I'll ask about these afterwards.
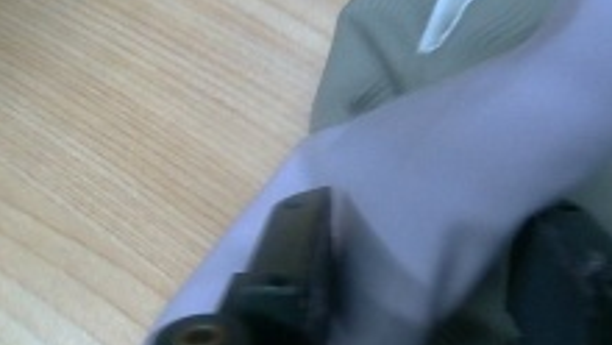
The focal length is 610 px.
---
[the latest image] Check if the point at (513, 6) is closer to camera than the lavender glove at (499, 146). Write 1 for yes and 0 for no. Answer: 0
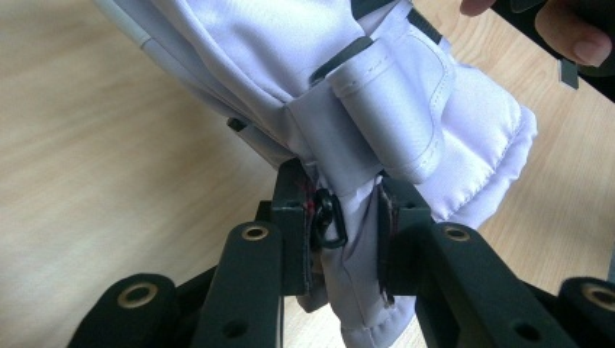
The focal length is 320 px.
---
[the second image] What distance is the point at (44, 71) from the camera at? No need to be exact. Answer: 8 inches
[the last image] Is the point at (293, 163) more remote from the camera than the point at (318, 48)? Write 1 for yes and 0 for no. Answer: 1
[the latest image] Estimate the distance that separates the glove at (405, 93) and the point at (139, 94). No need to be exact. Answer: 7 inches
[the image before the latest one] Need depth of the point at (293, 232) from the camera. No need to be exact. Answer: 3 inches
